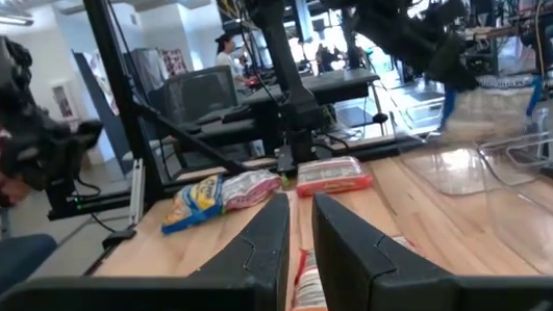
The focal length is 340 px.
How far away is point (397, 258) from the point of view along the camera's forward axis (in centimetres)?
6.6

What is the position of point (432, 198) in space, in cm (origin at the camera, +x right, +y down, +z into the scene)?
(24.5, 6.7, 53.6)

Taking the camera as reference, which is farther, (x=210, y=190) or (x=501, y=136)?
(x=210, y=190)

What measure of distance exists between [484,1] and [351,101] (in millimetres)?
3943

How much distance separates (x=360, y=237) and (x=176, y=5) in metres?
5.022

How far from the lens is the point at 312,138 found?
0.779 m

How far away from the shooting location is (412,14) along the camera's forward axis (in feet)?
1.581

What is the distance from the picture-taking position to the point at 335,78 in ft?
3.836

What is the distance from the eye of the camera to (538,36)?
11.951 ft

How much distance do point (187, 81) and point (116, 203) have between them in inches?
66.32

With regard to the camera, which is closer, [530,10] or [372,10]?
[372,10]

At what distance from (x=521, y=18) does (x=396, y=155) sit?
4.146m

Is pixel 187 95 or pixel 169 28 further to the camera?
pixel 169 28

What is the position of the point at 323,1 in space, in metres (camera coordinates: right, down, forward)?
(0.074, -0.245, 0.534)

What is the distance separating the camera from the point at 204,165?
3.163 ft

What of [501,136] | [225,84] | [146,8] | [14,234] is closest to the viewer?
[501,136]

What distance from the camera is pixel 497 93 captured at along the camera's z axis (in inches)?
18.12

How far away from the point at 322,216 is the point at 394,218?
0.448 metres

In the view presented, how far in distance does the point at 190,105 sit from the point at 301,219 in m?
1.992

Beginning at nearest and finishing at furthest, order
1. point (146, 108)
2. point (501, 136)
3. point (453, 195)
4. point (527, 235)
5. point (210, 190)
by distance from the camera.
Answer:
point (527, 235) → point (501, 136) → point (453, 195) → point (210, 190) → point (146, 108)

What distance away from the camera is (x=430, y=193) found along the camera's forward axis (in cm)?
55.3

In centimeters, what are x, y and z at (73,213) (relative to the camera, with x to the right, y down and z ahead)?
(-49.2, 14.1, 81.5)

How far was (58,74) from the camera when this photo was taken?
4279 millimetres
